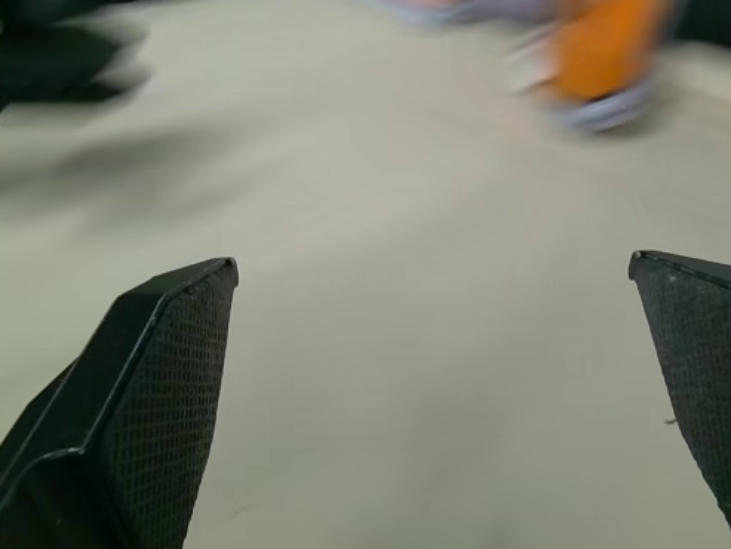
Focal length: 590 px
How far does the point at 27,444 lie from the point of view of this shot? Roughly is fine.
0.06 metres
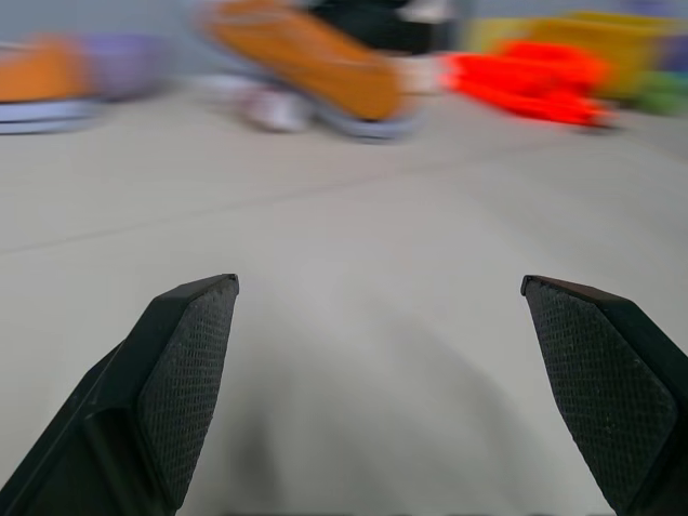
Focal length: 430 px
How far does the point at 636,415 lie from the point of view of this shot? Roughly is fine.
0.06 metres
